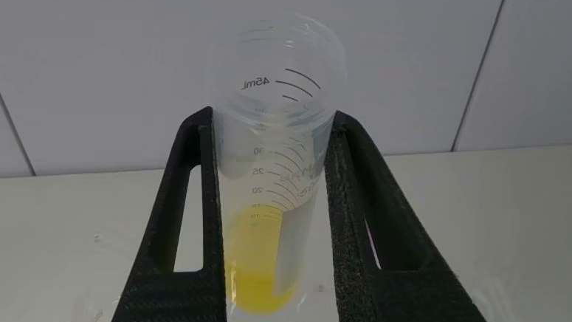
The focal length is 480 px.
depth reading for pixel (121, 76): 373 millimeters
pixel (44, 262) depth value: 365 millimeters
camera-to-pixel (159, 128) distance: 416 millimeters
pixel (44, 262) to pixel (468, 247) dist: 338 millimeters
